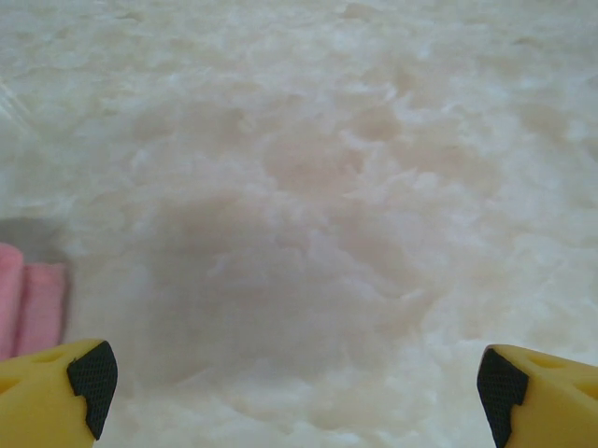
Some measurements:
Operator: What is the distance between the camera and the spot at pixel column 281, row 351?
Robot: 20.2cm
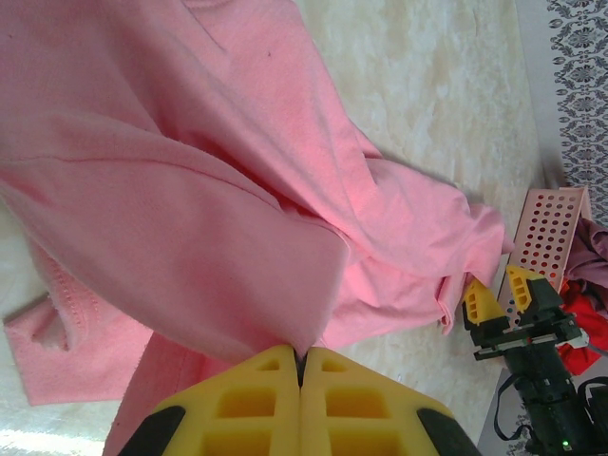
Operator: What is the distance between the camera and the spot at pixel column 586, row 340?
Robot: 40.9cm
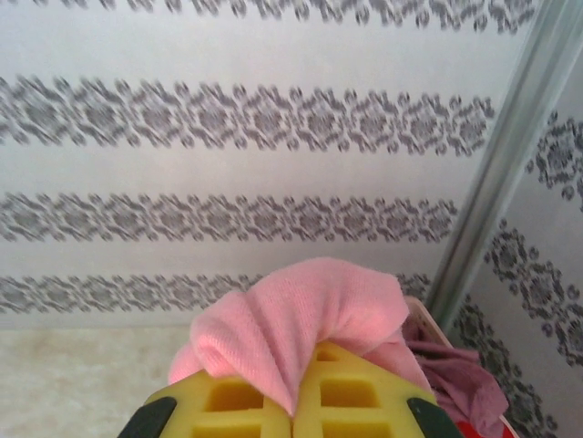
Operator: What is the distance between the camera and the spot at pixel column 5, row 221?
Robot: 44.0cm
